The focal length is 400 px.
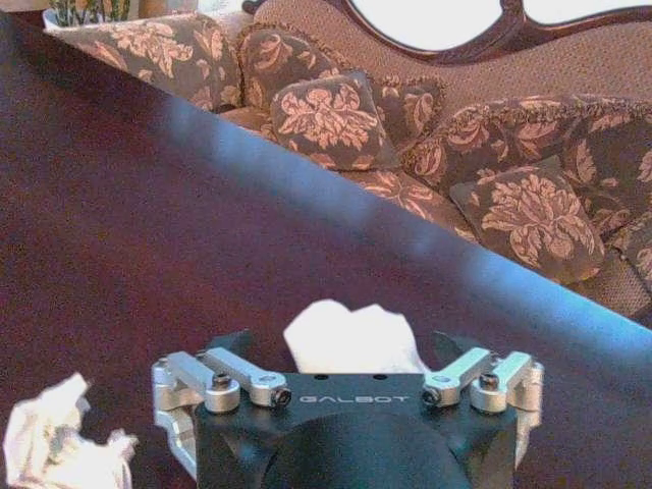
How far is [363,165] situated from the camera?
3.695 feet

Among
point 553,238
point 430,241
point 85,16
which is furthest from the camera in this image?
point 85,16

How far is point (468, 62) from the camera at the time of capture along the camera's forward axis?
1323 millimetres

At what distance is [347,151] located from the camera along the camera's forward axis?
3.659ft

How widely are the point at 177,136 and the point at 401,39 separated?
1.254 m

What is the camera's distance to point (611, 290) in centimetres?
104.3

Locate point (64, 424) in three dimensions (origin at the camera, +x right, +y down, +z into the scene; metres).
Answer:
(-0.099, 0.068, 0.151)

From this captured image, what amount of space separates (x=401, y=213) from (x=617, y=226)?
1.094 metres

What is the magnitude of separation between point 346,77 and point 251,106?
346 millimetres

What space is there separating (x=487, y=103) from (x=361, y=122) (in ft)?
1.308

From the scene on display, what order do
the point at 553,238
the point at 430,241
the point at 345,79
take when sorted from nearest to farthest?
the point at 430,241
the point at 553,238
the point at 345,79

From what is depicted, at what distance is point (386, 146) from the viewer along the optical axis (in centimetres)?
115.1

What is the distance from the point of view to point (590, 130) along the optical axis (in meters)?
1.088

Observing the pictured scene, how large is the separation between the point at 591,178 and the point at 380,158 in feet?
1.962

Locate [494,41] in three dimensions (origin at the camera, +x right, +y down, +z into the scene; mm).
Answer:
(560, -669, 1285)

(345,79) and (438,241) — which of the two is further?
(345,79)

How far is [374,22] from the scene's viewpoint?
1.382m

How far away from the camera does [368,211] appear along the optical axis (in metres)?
0.360

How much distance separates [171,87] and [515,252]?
3.325ft

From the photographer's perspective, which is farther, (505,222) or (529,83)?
(529,83)

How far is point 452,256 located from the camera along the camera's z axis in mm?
347

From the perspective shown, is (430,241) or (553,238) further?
(553,238)

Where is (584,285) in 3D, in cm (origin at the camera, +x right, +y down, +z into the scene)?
(69.9, 10.5, 105.4)
